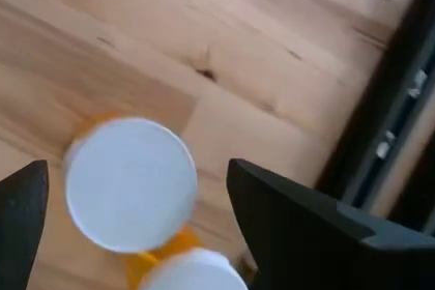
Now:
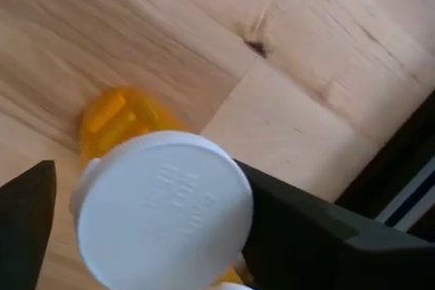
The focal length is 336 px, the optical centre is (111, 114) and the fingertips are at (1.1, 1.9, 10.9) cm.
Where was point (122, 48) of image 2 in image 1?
[98, 85]
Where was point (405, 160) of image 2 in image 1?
[352, 151]
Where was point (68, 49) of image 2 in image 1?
[56, 89]
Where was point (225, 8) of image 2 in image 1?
[175, 47]
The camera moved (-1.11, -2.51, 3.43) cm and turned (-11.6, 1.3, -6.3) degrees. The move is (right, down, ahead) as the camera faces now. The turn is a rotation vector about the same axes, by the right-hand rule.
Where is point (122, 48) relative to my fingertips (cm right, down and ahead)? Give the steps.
Same point in image 1: (98, 85)
Lens distortion: small
Without the rotation = (98, 85) rotated by (11.6, -1.3, 6.3) degrees = (97, 13)
Shift in y = 13 - 48 = -35 px
Pixels from centre = 13 - 114 = -101 px
Depth = (focal length × move down - pixels from centre × move ahead) / shift = (336 × (-2.51) - (-101) × 3.43) / (-35) = (-843.36 - (-346.43)) / (-35) = -496.93 / (-35) = 14.2 cm
Right of the camera = (x - centre x) × depth / focal length = (122 - 111) × 14.2 / 336 = 0.5 cm
Down from the camera = (y - centre y) × depth / focal length = (48 - 114) × 14.2 / 336 = -2.8 cm
From the fingertips = (right, down, depth) - fingertips = (0.5, -2.8, 14.2) - (1.1, 1.9, 10.9) = (-0.6, -4.7, 3.3) cm
Between the fingers? no
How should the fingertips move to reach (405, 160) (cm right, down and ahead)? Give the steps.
Same point in image 1: (352, 151)
Lens distortion: small
Without the rotation = (352, 151) rotated by (11.6, -1.3, 6.3) degrees = (337, 108)
Shift in x = 337 - 405 = -68 px
Pixels from centre = 337 - 111 = 226 px
Depth = (focal length × move right - pixels from centre × move ahead) / shift = (336 × (-1.11) - 226 × 3.43) / (-68) = (-372.96 - 775.18) / (-68) = -1148.14 / (-68) = 16.9 cm
Right of the camera ≈ 15.0 cm
Down from the camera ≈ 2.3 cm
From the fingertips = (right, down, depth) - fingertips = (15.0, 2.3, 16.9) - (1.1, 1.9, 10.9) = (13.9, 0.4, 6.0) cm
Between the fingers? no
